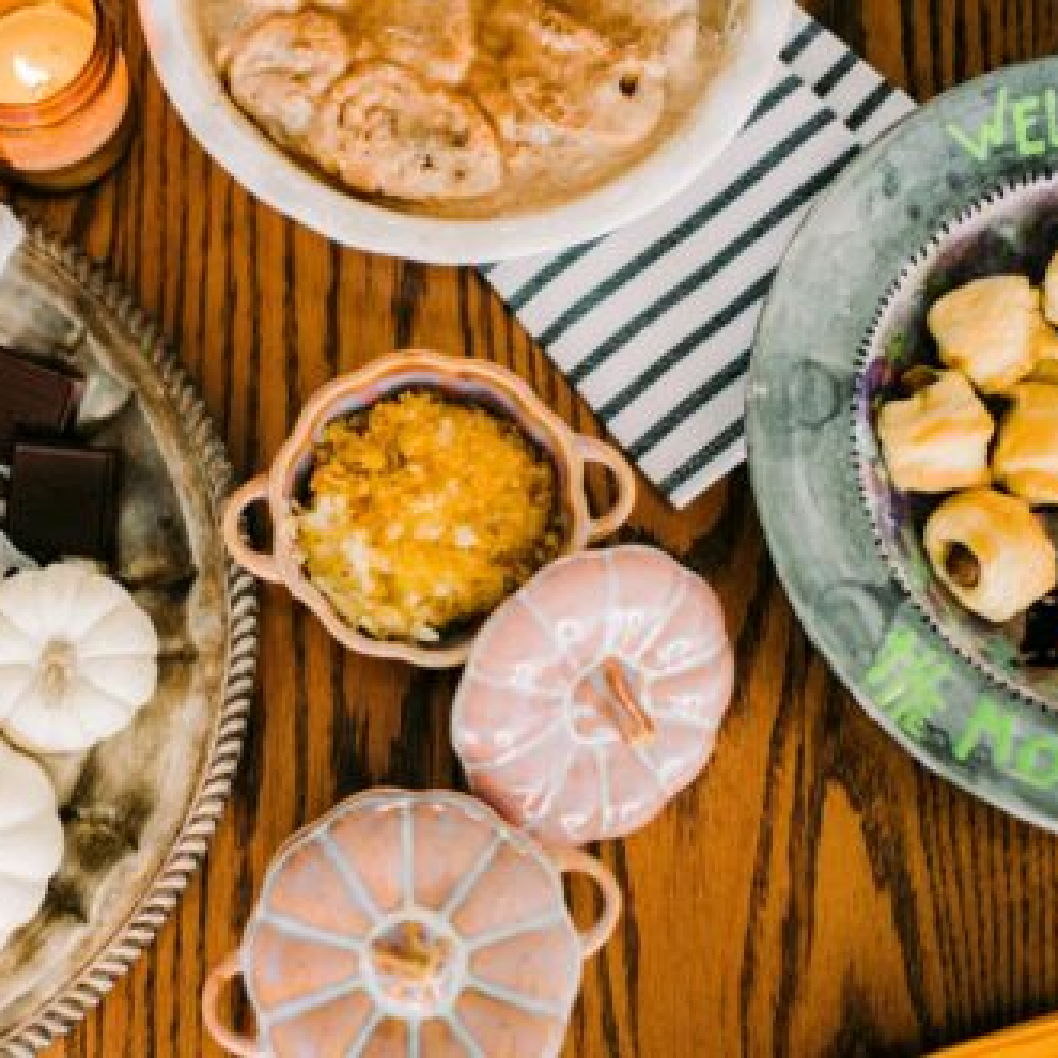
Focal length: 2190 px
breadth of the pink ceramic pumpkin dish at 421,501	0.16 m
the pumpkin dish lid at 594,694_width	0.12 m
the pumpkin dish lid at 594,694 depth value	0.82 m
